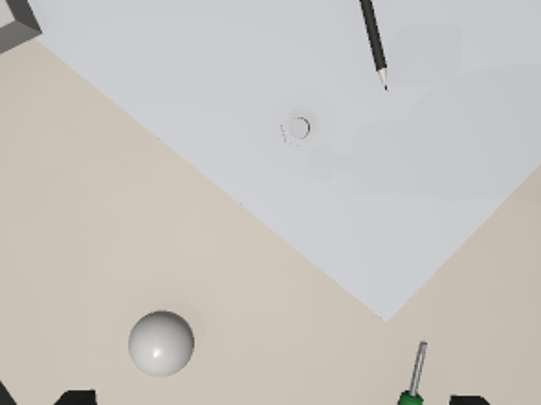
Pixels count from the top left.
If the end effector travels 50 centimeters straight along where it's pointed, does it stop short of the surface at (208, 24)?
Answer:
no
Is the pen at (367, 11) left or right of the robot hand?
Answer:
right
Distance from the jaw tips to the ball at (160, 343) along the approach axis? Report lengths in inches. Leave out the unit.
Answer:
9.6
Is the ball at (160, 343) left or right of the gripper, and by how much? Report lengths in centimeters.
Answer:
left: 8.7
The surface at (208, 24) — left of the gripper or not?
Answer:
yes
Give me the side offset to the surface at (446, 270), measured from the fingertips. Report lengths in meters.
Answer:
right: 0.156
